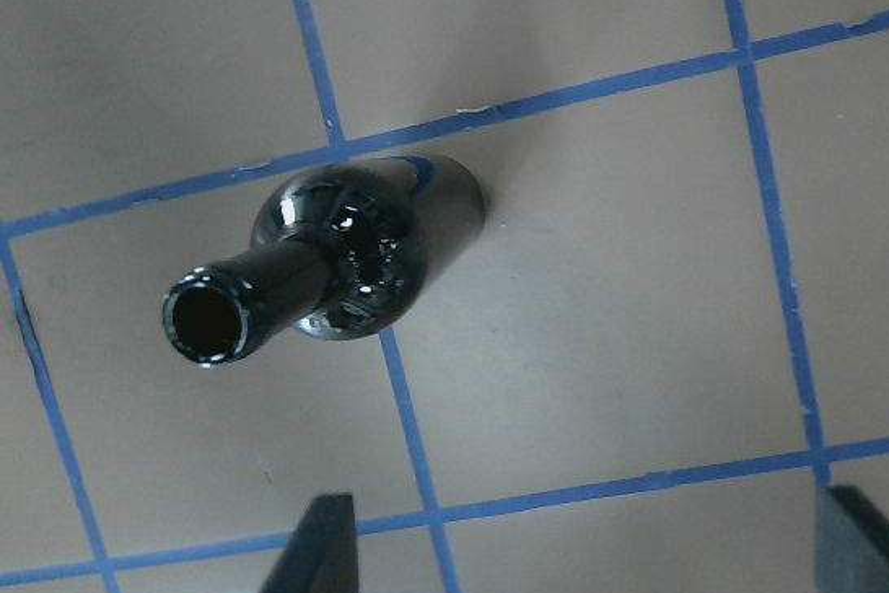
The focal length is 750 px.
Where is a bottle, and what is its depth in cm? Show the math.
Location: (349, 241)
Edges: (267, 200), (383, 326)
Apparent span = √((383 − 267)² + (326 − 200)²) = 171 px
Physical span ≈ 6.8 cm
Distance from the camera = focal length × physical span / apparent span = 750 × 6.8 / 171 = 29.8 cm
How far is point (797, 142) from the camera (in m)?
0.421
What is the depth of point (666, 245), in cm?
43.8
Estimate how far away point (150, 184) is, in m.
0.471
